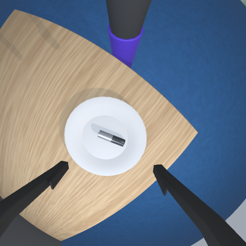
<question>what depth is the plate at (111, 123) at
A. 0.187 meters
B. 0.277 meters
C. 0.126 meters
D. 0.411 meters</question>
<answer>B</answer>
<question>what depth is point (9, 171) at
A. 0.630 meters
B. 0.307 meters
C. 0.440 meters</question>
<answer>B</answer>
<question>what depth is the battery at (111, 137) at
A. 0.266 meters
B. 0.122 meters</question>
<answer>A</answer>
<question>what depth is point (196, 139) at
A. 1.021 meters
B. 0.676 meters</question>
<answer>A</answer>
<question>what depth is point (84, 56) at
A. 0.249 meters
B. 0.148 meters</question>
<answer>A</answer>
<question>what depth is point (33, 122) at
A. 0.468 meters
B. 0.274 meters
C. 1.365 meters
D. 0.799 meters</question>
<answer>B</answer>
